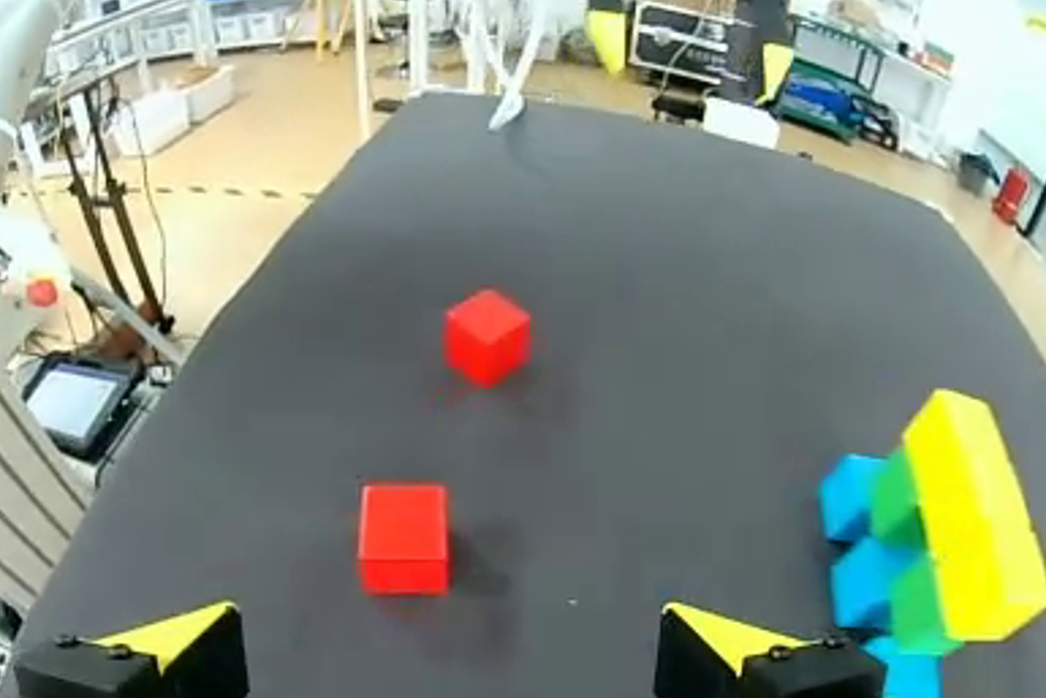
Operator: If a vertical crop line were drawn between the blue cube located at (843, 492) and the red cube located at (487, 338), which side, right or left, should you keep to retain the red cube located at (487, 338)?
1. right
2. left
Robot: 2
Operator: If crop_x is updated from the blue cube located at (843, 492)'s center x to the red cube located at (487, 338)'s center x, does the crop move toward the left or right?
1. right
2. left
Robot: 2
Operator: Turn the image a quarter turn anticlockwise: which of the red cube located at (487, 338) or the blue cube located at (843, 492) is then nearer the left-hand edge?
1. the blue cube
2. the red cube
Robot: 2
